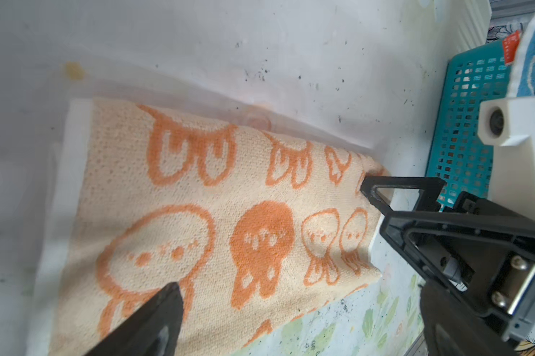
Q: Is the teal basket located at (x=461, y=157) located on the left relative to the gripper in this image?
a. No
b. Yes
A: a
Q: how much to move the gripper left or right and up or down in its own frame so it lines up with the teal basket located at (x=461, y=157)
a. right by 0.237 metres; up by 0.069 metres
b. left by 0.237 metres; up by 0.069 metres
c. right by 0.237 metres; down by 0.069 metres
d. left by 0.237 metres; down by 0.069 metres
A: c
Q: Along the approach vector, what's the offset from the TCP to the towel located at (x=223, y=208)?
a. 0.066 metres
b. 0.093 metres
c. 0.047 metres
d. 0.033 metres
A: c
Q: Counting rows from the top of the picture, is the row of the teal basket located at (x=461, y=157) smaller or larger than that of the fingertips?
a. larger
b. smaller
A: b
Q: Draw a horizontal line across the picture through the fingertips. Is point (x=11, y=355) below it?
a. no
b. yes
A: b
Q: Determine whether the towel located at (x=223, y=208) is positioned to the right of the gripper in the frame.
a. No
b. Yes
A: a
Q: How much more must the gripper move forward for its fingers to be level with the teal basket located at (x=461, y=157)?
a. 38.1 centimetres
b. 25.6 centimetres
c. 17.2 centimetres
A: b
